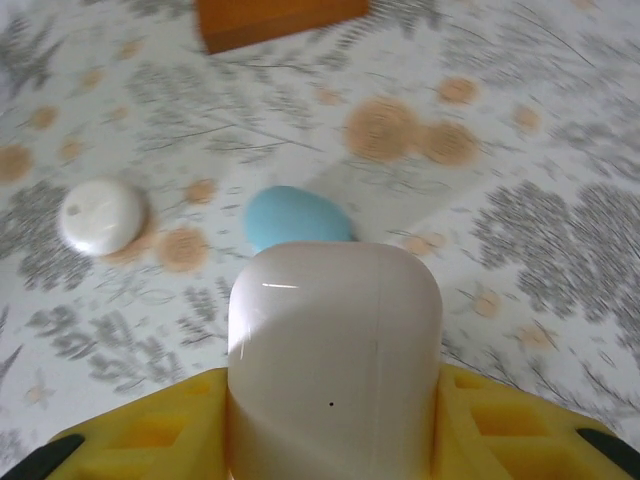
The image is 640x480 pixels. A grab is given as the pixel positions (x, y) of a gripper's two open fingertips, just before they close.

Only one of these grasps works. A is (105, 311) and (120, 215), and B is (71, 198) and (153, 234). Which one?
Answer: B

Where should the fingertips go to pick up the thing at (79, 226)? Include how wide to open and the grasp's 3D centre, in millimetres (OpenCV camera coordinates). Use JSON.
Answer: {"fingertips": [[77, 269], [140, 173]], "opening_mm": 70, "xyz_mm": [-133, -12, 241]}

